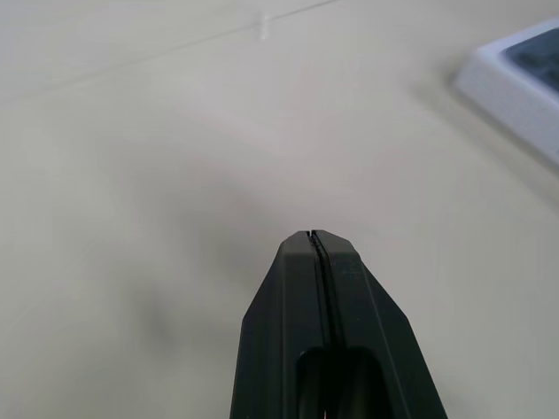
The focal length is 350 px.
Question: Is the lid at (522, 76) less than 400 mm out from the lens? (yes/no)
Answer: yes

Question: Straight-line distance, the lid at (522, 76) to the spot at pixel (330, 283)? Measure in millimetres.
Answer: 198 mm

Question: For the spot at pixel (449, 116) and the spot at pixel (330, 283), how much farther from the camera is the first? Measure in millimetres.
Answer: 134 mm

